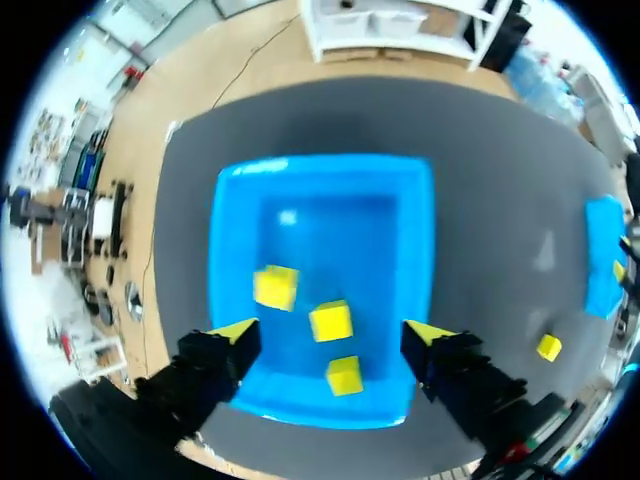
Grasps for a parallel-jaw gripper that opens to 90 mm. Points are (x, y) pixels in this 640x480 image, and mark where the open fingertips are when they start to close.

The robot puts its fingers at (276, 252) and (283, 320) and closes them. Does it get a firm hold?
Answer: Yes

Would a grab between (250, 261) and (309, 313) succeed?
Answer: No

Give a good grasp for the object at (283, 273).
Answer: [[277, 247], [280, 324]]

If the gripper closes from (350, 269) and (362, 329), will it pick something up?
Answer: No

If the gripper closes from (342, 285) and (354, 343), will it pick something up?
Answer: Yes

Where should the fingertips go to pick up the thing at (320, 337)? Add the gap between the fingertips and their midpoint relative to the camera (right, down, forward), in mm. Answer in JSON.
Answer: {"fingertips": [[306, 321], [361, 313]], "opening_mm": 56, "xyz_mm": [4, 74, 202]}

